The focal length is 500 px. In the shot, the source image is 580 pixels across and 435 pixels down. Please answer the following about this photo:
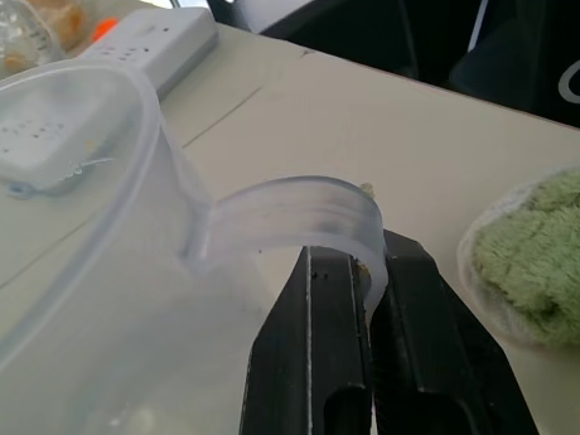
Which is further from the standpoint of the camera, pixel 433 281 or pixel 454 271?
pixel 454 271

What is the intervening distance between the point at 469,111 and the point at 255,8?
2.448 ft

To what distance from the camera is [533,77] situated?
1.262 ft

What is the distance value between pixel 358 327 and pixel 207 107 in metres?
0.288

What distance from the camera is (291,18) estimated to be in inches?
35.88

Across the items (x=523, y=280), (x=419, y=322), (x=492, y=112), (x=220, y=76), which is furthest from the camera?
(x=220, y=76)

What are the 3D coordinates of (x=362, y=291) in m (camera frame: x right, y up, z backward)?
(0.011, -0.011, -0.075)

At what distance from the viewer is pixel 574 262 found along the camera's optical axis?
141 millimetres

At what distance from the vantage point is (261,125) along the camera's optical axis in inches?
11.76

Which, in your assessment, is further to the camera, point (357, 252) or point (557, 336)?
point (557, 336)

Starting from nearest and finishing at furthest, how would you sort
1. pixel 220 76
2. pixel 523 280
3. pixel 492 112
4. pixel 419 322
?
pixel 419 322, pixel 523 280, pixel 492 112, pixel 220 76

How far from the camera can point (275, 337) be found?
0.066 meters

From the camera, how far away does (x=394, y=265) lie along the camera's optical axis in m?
0.076

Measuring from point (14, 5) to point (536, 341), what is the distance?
19.64 inches

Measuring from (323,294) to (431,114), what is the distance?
21.3cm

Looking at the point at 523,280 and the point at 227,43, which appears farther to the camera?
the point at 227,43

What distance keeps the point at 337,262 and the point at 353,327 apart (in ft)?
0.044

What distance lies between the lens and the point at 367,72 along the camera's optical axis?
0.309m

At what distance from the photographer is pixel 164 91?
0.357 m

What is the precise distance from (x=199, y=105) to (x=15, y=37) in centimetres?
24.9

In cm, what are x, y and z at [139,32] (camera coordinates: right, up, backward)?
(-11.7, 14.4, -38.7)

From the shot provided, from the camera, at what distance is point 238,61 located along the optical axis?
14.53 inches

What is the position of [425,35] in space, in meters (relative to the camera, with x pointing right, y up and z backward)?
(0.238, 0.318, -0.882)
